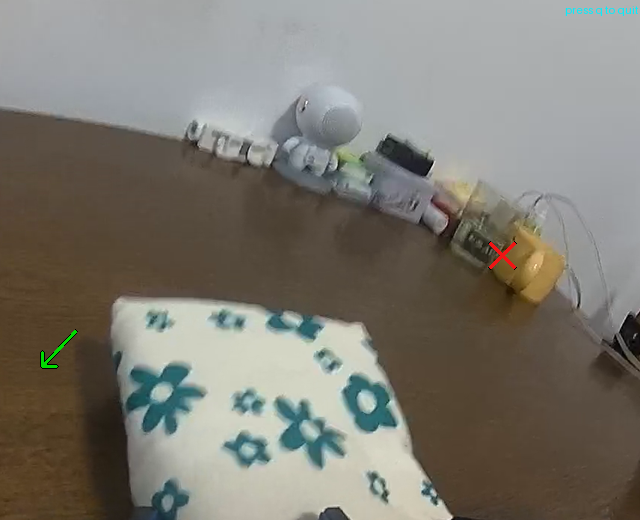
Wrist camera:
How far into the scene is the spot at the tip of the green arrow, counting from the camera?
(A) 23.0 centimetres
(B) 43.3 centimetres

(A)

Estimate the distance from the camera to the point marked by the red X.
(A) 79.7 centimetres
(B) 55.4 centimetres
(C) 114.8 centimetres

(A)

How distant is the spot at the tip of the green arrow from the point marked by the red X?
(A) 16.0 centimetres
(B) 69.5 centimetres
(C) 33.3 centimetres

(B)

